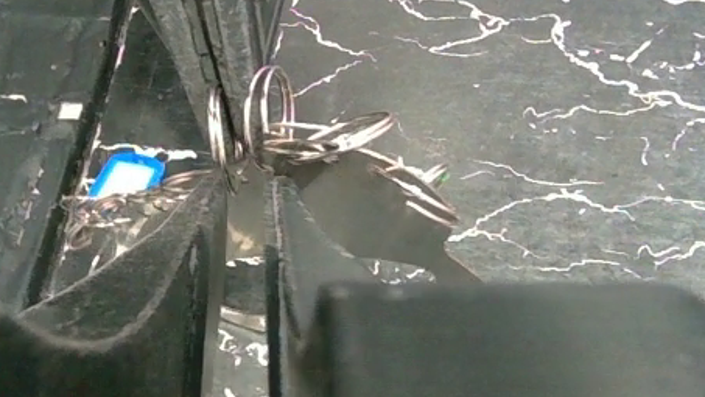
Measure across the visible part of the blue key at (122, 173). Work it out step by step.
Actual size ≈ 2.8 cm
Opposite edges: (96, 177), (164, 169)
Size in the image = sqrt((164 - 96)^2 + (177 - 169)^2) = 68 px
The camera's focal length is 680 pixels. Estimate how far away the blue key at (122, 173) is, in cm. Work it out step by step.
Depth = focal length * actual size / size in the image = 680 * 2.8 / 68 = 28.0 cm
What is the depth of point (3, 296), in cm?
25.9
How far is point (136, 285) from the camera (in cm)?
8.6
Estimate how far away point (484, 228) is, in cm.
26.5
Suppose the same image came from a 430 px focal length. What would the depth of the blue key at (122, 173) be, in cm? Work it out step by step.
Depth = focal length * actual size / size in the image = 430 * 2.8 / 68 = 17.7 cm
